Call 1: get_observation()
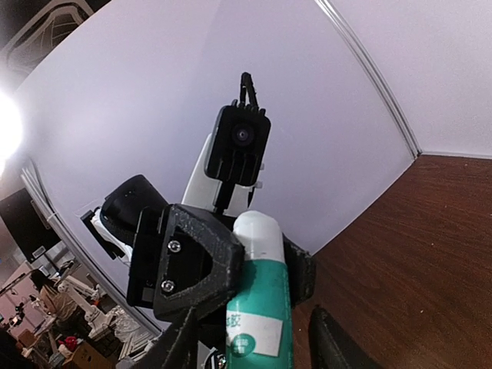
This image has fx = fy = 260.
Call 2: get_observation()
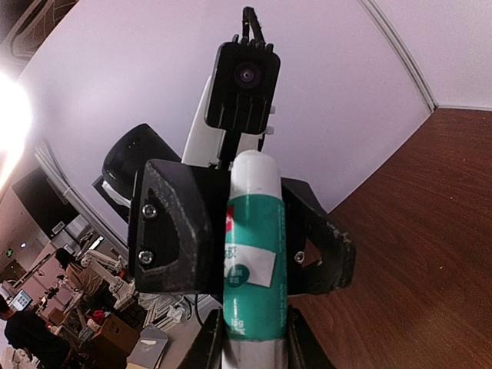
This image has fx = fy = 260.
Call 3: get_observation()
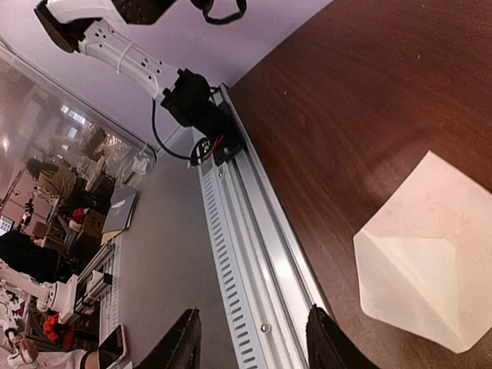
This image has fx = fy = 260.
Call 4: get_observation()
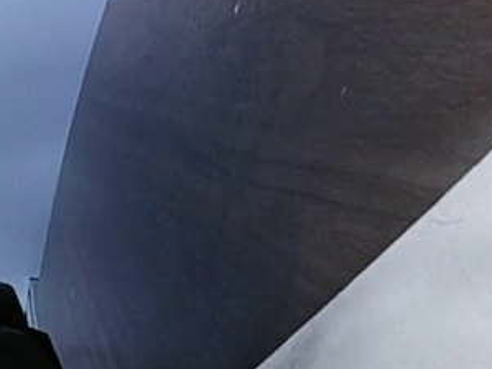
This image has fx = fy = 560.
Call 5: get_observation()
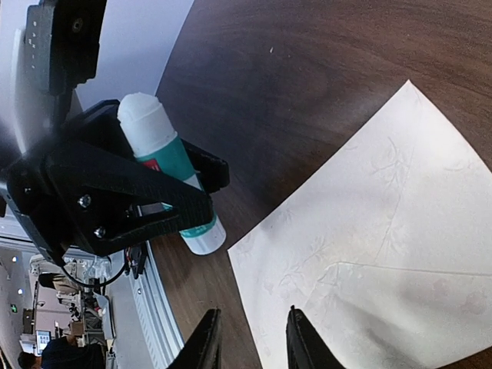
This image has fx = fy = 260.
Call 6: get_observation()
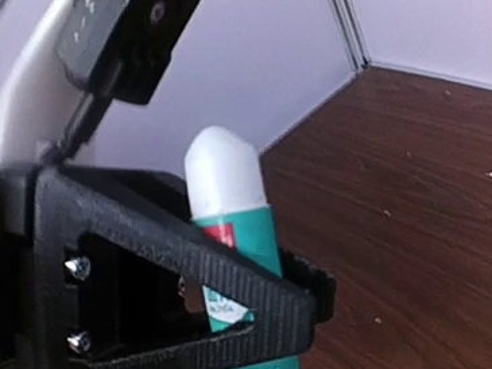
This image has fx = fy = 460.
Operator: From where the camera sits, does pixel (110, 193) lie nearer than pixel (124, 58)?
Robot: Yes
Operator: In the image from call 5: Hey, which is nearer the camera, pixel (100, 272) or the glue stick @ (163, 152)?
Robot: The glue stick @ (163, 152)
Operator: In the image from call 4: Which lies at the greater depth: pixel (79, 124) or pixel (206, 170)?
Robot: Pixel (79, 124)
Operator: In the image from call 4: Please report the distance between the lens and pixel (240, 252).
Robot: About 0.15 metres
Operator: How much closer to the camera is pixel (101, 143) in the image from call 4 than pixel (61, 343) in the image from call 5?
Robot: 1.55 metres
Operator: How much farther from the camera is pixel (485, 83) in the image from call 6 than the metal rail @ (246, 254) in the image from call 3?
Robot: 0.32 metres
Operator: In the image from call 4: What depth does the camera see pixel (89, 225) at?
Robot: About 0.35 metres
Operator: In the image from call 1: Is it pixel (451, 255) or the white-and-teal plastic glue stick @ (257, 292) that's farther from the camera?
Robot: Pixel (451, 255)
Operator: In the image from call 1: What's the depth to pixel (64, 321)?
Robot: About 2.34 metres
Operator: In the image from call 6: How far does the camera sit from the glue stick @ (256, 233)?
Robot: About 0.12 metres
